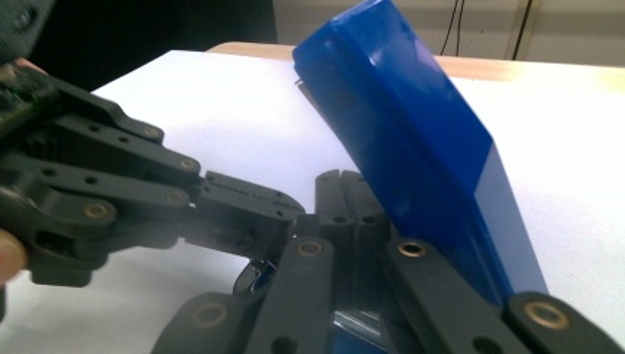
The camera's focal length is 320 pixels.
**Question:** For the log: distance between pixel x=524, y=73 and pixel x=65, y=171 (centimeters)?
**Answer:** 37.4 cm

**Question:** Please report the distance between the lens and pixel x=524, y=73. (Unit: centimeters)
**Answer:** 31.6 cm

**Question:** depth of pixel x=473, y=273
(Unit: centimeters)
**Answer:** 7.1 cm

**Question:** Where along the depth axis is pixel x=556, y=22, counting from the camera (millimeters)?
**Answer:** 1087 mm

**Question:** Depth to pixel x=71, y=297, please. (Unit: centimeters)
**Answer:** 16.3 cm

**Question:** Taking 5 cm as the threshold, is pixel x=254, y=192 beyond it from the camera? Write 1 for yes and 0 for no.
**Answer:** 1

